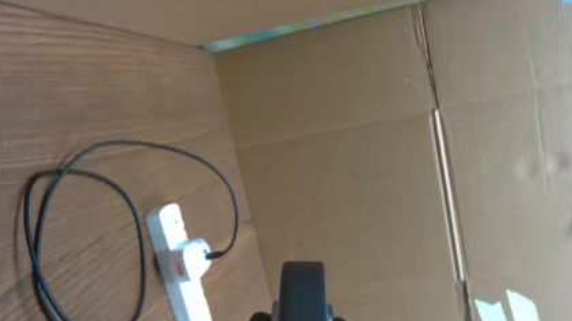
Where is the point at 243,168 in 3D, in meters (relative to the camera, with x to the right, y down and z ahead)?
(-0.095, 0.019, 1.000)

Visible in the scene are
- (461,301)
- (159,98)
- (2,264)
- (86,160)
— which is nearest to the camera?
(2,264)

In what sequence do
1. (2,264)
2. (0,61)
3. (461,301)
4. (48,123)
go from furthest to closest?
1. (461,301)
2. (48,123)
3. (0,61)
4. (2,264)

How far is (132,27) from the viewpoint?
65.1 cm

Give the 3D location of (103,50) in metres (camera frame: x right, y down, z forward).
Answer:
(-0.241, -0.145, 0.601)

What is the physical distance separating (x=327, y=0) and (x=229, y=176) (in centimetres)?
40.4

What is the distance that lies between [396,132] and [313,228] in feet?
0.91

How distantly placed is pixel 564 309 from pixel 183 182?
81.6cm

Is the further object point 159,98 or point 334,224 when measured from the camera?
point 334,224

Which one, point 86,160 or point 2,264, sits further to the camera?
point 86,160

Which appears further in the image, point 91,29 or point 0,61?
point 91,29

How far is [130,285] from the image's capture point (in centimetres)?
55.3

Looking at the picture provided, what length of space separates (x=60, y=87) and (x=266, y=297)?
0.66 meters

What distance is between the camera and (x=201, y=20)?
0.70 metres

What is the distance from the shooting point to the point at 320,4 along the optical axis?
0.76 metres

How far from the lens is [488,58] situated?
85.8 cm

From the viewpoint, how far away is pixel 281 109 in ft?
3.15

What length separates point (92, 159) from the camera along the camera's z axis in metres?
0.54

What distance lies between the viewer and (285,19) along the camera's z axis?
823 mm

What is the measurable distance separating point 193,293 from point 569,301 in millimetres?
774

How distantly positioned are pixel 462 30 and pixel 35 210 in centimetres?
78.9

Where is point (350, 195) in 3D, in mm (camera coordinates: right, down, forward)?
(140, 77, 952)

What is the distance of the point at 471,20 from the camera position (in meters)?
0.85
